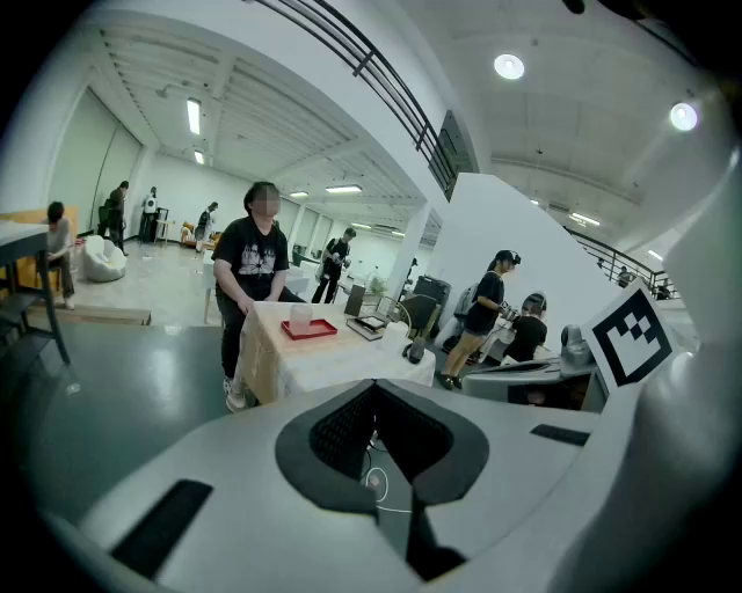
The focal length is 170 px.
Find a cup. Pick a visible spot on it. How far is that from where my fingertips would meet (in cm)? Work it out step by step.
Where the fingertips would meet: pixel (384, 375), depth ≈ 11.0 cm
Cup: pixel (299, 317), depth ≈ 54.1 cm
Ahead = object depth − fingertip depth = 54.1 − 11.0 = 43.1 cm
Right of the fingertips ≈ -24.3 cm
Down from the fingertips ≈ 2.1 cm
Straight-line distance = √(ahead² + right² + down²) = √(43.1² + (-24.3)² + 2.1²) = 49.5 cm
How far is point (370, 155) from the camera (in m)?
2.406
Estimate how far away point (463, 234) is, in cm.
325.6
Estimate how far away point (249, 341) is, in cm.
59.7
